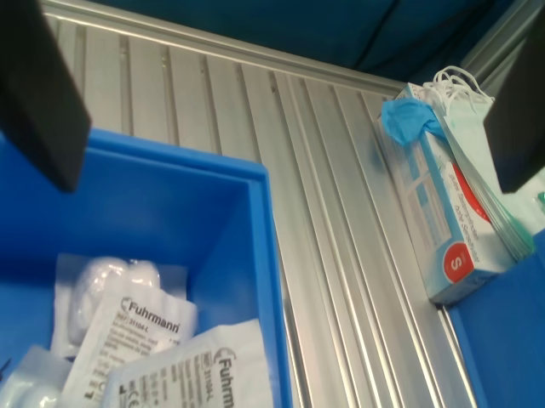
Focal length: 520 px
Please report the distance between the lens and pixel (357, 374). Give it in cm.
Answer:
40.2 cm
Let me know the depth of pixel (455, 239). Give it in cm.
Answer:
46.3 cm
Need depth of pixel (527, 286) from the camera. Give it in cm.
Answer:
41.9 cm
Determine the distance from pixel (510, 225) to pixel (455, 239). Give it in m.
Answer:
0.051 m
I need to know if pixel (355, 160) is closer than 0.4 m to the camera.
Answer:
Nope
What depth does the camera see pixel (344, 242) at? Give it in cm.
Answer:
47.9 cm
